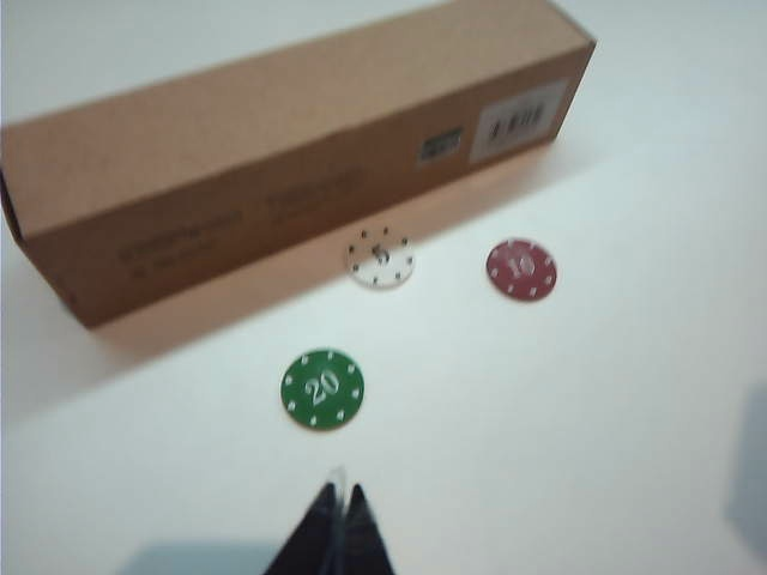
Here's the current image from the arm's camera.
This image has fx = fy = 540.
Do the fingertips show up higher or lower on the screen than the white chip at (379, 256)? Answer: Lower
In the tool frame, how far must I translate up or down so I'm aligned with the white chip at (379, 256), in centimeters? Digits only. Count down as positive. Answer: 4.8
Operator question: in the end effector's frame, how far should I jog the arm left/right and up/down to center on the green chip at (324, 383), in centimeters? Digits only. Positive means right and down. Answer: [-2.5, 8.3]
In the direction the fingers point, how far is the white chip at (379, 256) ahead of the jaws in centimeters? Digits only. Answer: 20.1
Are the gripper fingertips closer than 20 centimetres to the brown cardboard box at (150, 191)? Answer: Yes
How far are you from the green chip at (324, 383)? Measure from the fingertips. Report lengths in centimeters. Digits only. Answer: 16.1
